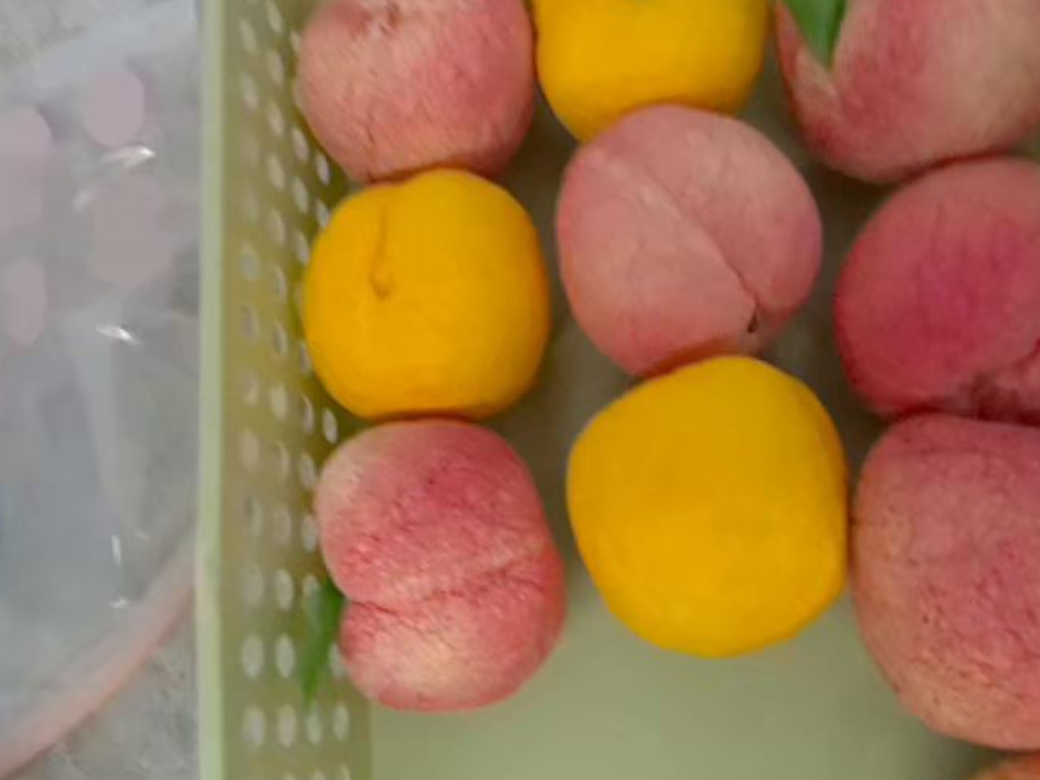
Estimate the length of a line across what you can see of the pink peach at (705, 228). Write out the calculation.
True span: about 6.1 cm
Endpoints: (559, 260), (814, 205)
Span in the image = sqrt((814 - 559)^2 + (260 - 205)^2) = 261 px
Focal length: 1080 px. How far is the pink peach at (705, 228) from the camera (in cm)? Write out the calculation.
Distance from the camera = focal length * true span / span in the image = 1080 * 6.1 / 261 = 25.2 cm
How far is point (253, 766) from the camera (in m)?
0.248
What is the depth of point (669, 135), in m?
0.261
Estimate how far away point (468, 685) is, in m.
0.256
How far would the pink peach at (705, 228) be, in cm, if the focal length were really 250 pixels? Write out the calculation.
Distance from the camera = focal length * true span / span in the image = 250 * 6.1 / 261 = 5.8 cm
